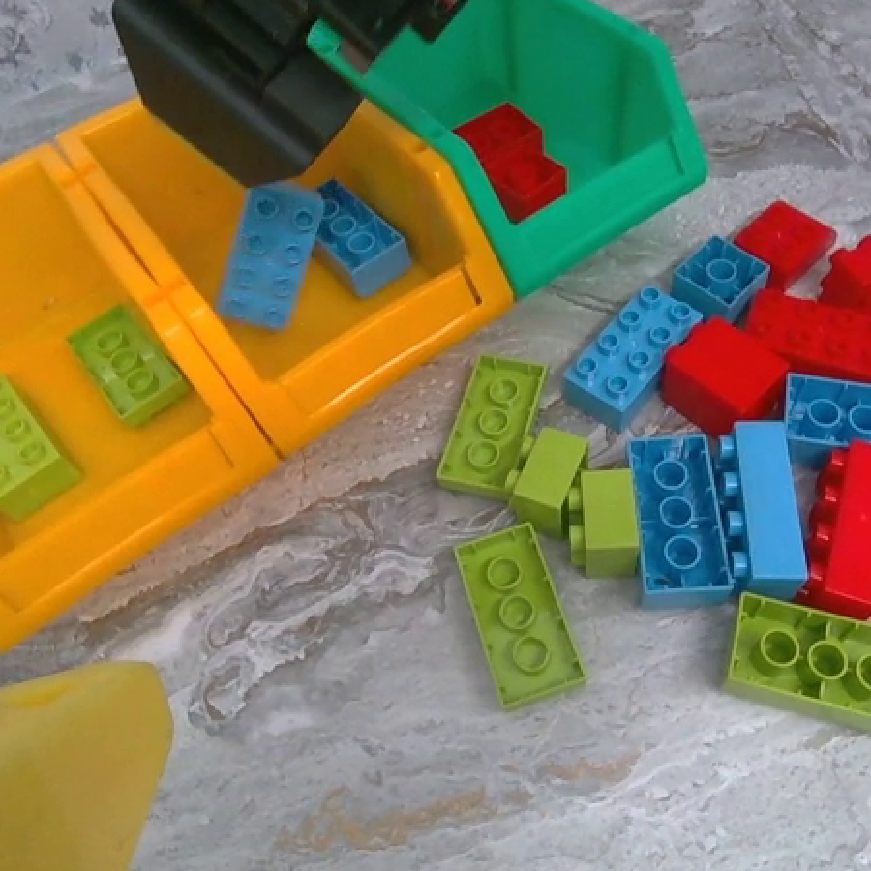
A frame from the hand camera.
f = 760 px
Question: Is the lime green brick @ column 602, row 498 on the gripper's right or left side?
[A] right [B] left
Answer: A

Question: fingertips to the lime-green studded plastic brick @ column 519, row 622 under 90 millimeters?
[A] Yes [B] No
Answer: B

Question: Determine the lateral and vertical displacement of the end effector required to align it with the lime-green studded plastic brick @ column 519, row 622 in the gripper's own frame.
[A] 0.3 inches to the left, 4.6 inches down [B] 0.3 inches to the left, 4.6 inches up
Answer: A

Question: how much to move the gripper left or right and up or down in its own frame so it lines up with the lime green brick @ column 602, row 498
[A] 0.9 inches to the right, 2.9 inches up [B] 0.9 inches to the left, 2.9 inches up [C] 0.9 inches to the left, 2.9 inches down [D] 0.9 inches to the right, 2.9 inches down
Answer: D

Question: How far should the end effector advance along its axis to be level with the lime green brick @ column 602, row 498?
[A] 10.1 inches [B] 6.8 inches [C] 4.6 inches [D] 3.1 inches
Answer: B

